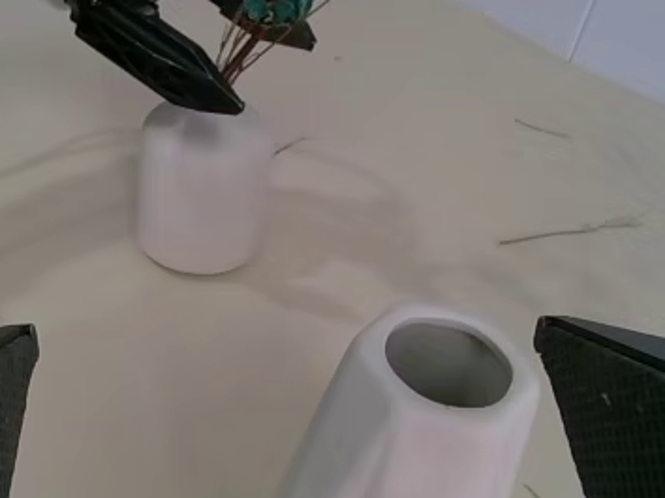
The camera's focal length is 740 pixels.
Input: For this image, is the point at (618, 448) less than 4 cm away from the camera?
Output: No.
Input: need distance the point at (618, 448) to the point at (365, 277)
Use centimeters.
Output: 34.0
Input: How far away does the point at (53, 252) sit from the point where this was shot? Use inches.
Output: 15.2
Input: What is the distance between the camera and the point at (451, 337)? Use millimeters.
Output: 194
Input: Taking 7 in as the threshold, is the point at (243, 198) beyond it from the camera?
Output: Yes.
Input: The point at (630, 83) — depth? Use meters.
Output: 0.773
